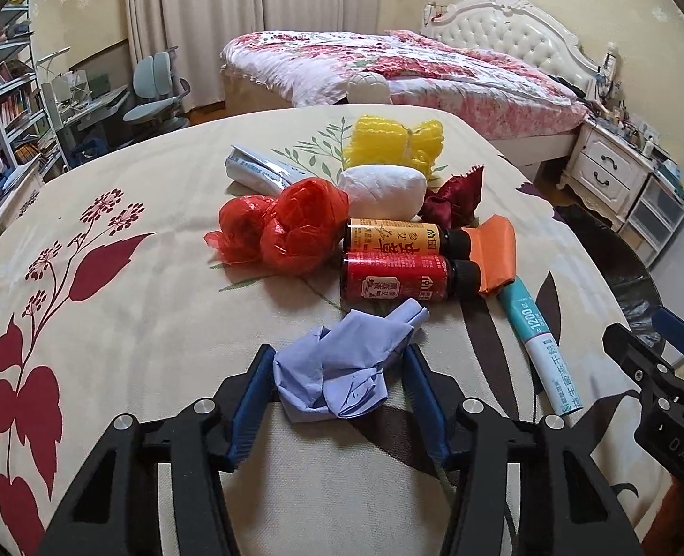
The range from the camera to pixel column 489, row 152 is 28.0 cm.
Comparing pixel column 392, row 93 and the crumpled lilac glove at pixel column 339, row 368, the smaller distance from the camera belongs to the crumpled lilac glove at pixel column 339, row 368.
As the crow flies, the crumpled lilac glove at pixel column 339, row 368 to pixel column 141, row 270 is 14.5 cm.
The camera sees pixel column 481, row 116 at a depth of 73.7 cm.
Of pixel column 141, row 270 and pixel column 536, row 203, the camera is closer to pixel column 141, row 270.
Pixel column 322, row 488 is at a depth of 8.9 cm.
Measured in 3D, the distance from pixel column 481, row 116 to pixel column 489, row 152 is 64.8 cm.
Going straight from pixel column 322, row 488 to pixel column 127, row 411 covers 9.7 cm.
